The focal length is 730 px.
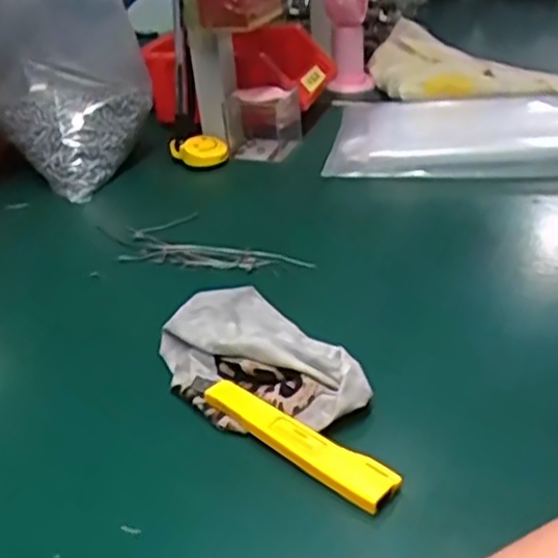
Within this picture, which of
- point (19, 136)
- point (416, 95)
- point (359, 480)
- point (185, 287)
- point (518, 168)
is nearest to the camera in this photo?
point (359, 480)

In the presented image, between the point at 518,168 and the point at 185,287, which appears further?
the point at 518,168

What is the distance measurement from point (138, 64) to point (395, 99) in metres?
0.27

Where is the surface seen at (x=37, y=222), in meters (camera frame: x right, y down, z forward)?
(-0.202, -0.047, 0.620)

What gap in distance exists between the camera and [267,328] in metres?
0.43

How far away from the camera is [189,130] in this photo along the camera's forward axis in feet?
2.38

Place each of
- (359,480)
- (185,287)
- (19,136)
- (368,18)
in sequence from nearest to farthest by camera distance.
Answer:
(359,480), (185,287), (19,136), (368,18)

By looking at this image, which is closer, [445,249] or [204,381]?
[204,381]

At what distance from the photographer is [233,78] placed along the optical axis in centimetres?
70.0

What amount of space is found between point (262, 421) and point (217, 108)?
1.353 ft

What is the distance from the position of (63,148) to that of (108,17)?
122 millimetres

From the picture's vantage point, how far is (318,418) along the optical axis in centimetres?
37.1

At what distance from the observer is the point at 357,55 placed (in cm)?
87.8

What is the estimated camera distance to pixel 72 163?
65.7 cm

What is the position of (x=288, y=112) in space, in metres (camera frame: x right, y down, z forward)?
(0.010, -0.161, 0.709)

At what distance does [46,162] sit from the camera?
663 millimetres

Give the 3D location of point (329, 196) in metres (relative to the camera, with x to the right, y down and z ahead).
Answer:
(0.043, -0.070, 0.625)

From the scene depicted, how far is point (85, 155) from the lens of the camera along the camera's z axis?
659 millimetres

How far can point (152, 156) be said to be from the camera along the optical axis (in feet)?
2.54

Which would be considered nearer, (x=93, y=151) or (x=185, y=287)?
(x=185, y=287)

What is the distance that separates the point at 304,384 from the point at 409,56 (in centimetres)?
61.1

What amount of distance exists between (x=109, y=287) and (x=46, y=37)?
253 mm

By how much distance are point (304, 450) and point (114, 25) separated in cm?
42.6
